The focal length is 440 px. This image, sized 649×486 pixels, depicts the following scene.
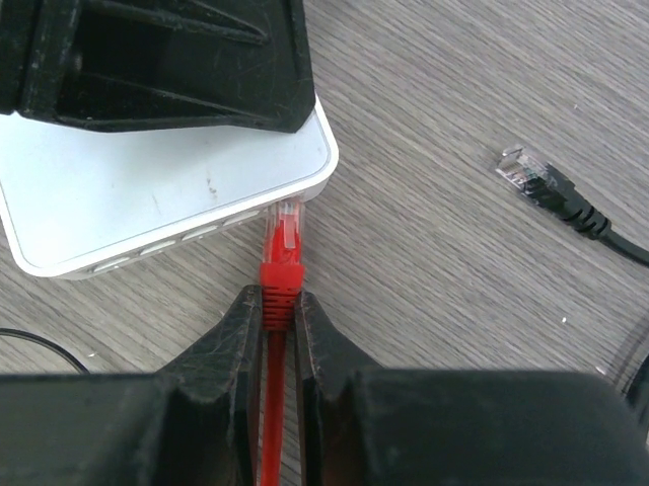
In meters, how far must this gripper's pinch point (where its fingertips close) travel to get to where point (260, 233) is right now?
0.025

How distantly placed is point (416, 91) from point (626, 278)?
0.105 meters

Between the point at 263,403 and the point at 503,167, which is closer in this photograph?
the point at 263,403

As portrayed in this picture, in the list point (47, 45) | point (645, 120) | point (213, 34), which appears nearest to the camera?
point (47, 45)

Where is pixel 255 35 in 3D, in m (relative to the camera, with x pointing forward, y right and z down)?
(0.102, -0.016, -0.049)

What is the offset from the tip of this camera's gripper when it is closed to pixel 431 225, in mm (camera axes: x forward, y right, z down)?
(15, 54, -26)

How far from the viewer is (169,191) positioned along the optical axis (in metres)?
0.129

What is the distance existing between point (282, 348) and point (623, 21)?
188 millimetres

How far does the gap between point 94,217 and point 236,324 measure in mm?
57

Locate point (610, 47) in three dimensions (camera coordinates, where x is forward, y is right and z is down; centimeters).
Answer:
(18.4, 11.4, -7.8)

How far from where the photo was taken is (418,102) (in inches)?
6.67

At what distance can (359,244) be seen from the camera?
0.158m

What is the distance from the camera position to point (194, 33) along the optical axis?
0.094 metres

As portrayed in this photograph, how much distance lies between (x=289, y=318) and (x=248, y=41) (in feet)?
0.260

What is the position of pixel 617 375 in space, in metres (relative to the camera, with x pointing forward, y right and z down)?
(0.165, 0.105, 0.048)

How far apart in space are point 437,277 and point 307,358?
85mm

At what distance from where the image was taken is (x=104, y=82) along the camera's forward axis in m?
0.086

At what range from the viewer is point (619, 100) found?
181 millimetres

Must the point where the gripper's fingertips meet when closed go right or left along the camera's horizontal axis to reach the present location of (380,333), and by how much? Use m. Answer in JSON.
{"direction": "right", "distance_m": 0.035}

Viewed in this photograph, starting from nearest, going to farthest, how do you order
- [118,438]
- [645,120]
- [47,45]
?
[118,438]
[47,45]
[645,120]

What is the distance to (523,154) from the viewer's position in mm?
154

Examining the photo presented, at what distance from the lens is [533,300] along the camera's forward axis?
16.5 cm

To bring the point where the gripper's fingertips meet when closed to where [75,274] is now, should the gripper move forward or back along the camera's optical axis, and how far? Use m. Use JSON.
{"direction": "back", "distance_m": 0.020}

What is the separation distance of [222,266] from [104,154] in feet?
0.171

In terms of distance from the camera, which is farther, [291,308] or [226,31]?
[291,308]

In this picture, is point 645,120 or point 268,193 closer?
point 268,193

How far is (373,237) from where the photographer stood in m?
0.160
